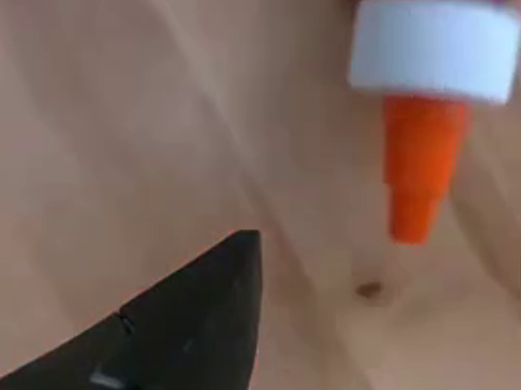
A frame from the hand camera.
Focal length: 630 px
Query: Is it false that the white cap at (438,41) sits right of the photo's centre?
Result: No
Query: If you crop this photo from the bottom edge upward, is the white cap at (438,41) the last of the two to be cut away, compared with the orange cap at (425,120)?
Result: Yes
